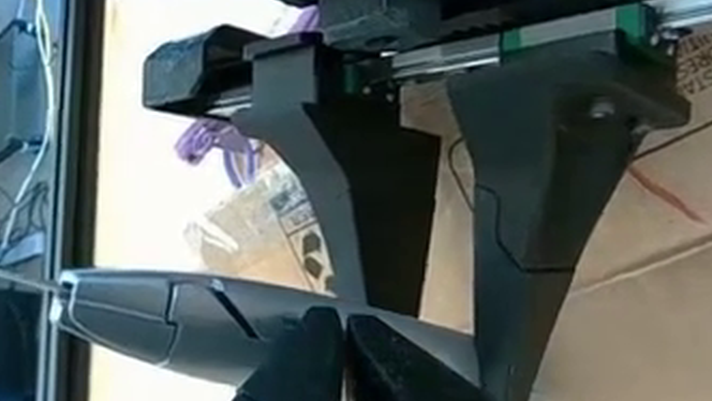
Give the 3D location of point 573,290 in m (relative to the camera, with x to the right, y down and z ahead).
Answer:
(0.061, 0.026, 0.204)

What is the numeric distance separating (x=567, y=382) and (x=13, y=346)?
8.267 ft

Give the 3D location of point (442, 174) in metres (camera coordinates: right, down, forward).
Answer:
(0.027, -0.008, 0.226)

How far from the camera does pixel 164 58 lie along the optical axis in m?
0.202

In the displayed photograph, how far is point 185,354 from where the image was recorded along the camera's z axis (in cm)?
12.3

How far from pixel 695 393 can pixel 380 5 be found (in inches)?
4.89

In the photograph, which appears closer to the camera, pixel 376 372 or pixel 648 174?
pixel 376 372

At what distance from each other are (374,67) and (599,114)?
0.058m

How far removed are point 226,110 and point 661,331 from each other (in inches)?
5.37

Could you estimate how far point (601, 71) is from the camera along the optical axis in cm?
13.5

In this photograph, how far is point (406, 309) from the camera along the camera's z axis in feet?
0.617

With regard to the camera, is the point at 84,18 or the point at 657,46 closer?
the point at 657,46

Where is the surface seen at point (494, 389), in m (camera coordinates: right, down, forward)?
(0.029, 0.041, 0.152)

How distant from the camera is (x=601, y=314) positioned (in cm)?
19.8

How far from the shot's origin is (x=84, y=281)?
12.0 centimetres

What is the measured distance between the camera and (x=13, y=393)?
7.492 ft

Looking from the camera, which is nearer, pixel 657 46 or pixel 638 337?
pixel 657 46

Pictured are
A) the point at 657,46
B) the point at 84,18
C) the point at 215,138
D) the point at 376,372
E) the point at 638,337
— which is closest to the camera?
the point at 376,372

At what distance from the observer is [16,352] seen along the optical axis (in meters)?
2.326

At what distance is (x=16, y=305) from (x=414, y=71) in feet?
8.390

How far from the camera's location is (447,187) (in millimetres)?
225

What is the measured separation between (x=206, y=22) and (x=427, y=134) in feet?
0.548

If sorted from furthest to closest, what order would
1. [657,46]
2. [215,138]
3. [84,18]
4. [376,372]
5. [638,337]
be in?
[84,18] → [215,138] → [638,337] → [657,46] → [376,372]
